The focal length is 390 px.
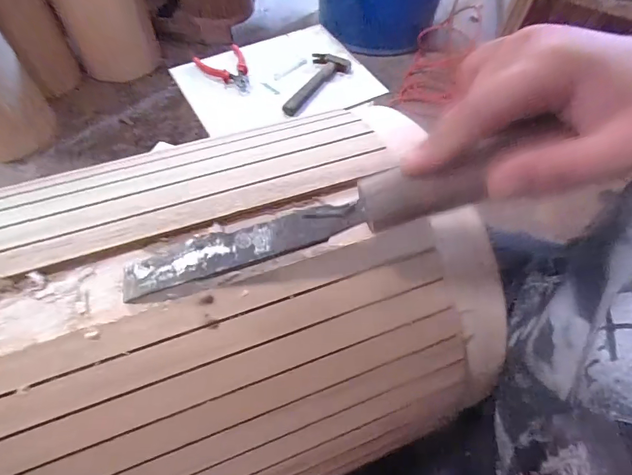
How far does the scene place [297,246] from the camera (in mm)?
215

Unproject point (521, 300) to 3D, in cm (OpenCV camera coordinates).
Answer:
(15.9, 4.9, 30.1)

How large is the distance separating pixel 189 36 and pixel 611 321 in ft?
6.376

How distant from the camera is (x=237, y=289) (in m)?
0.225

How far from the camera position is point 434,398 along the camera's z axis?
0.880 ft

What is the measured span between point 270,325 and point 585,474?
156 mm

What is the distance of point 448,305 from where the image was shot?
254 millimetres

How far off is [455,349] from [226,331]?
150 mm

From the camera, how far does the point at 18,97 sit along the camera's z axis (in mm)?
1257

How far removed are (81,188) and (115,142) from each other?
1.213 meters

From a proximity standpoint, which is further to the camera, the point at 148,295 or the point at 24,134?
the point at 24,134

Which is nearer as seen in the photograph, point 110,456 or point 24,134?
point 110,456

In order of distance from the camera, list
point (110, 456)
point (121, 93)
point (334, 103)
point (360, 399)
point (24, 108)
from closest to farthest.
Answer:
point (110, 456) < point (360, 399) < point (334, 103) < point (24, 108) < point (121, 93)

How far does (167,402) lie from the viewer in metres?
0.212

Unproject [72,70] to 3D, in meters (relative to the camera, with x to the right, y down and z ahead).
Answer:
(-0.928, -0.635, 1.482)

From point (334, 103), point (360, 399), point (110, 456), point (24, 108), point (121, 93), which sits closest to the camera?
point (110, 456)

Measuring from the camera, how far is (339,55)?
88.0cm

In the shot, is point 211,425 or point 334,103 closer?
point 211,425

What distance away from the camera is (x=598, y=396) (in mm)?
151

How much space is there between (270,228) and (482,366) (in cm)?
18.4

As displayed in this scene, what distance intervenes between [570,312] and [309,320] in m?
0.165

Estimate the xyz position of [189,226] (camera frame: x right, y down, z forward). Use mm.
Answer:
(-77, -7, 238)

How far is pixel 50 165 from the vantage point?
53.79 inches
